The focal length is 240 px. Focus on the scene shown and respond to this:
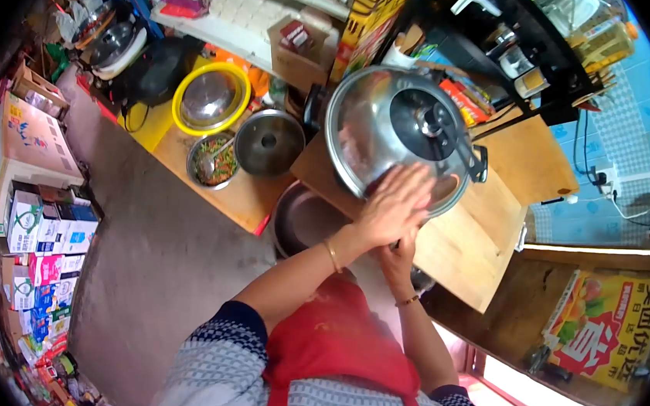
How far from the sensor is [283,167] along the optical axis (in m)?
0.875

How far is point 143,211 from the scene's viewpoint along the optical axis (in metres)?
1.390

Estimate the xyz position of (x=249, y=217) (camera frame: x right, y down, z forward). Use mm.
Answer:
(-271, 49, 823)

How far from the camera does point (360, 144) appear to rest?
1.489 ft

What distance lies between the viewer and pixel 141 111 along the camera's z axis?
2.471 ft

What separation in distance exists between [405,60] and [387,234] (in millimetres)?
529

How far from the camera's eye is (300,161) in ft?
2.150

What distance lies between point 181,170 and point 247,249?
2.132ft

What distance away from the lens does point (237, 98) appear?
30.01 inches

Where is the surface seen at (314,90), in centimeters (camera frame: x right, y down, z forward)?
(-2.1, -23.5, 45.9)

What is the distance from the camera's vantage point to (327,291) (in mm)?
602

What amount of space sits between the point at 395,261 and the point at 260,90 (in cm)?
82.9

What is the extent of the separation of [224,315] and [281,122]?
0.704m

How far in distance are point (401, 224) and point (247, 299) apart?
259 mm

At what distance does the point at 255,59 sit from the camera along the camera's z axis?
0.613 metres

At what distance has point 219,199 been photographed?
80.4cm

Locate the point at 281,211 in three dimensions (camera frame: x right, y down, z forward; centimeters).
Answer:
(-17.2, 3.4, 93.6)

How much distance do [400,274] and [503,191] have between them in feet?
2.419
